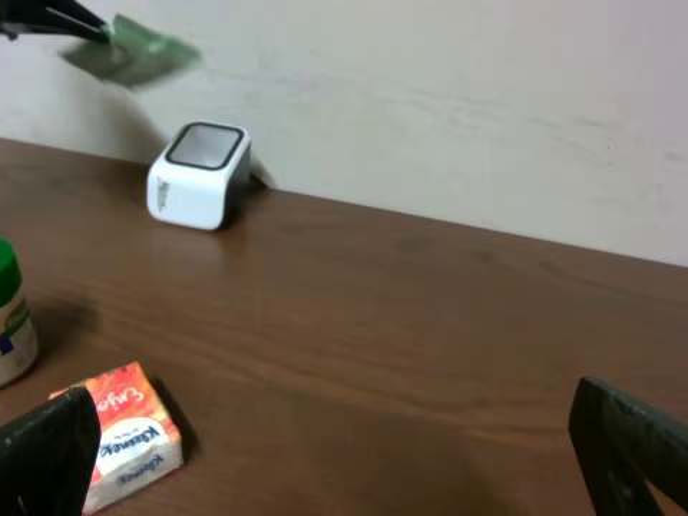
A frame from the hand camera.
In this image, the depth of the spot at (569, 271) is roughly 53.3cm.
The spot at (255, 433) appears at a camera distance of 28.8cm.
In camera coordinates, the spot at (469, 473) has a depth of 28.4cm.
